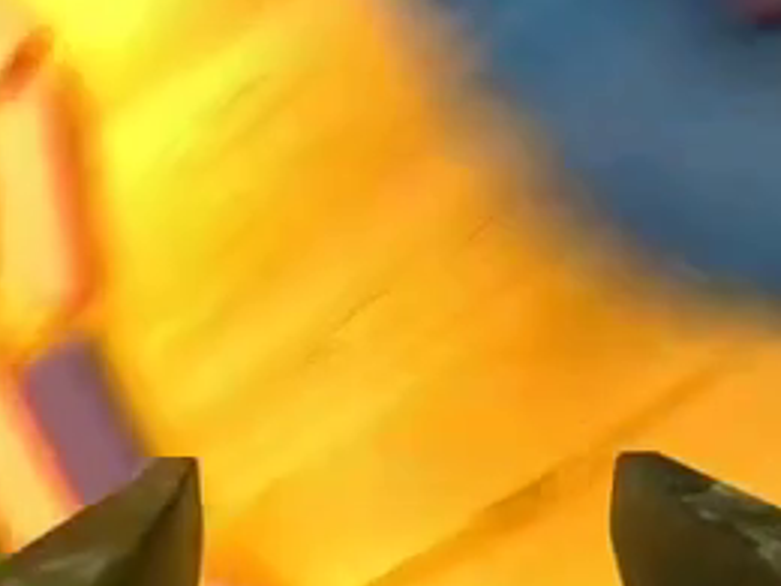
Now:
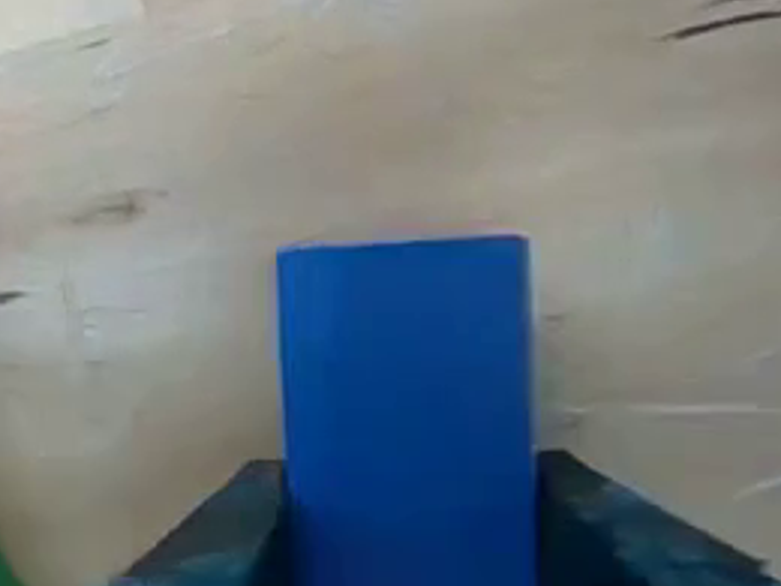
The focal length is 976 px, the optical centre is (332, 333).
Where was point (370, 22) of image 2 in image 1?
[199, 424]
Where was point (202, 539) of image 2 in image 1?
on the gripper
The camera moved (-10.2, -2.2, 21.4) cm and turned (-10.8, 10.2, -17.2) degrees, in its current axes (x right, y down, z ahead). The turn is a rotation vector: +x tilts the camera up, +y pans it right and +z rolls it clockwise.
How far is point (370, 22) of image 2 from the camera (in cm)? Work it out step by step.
In image 1: (199, 424)
Lens distortion: small
With the camera's turn undone = (199, 424) rotated by (10.8, -10.2, 17.2) degrees = (23, 169)
Parallax in x = 23 - 370 = -347 px
Pixels from centre = 23 - 332 = -309 px
Depth = (focal length · move right - pixels from centre · move ahead) / parallax = (976 · (-10.2) - (-309) · 21.4) / (-347) = (-9955.2 - (-6612.6)) / (-347) = -3342.6 / (-347) = 9.6 cm
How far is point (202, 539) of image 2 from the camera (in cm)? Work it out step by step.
In image 1: it moves with the camera, so can't triangulate
Depth ≈ 8.2 cm
